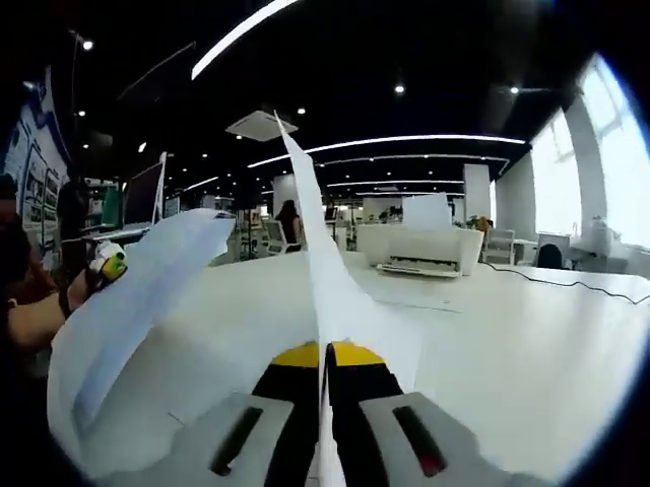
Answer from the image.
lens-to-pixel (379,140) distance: 3.70 m.
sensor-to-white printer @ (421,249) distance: 0.66 m.
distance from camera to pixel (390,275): 0.61 m.
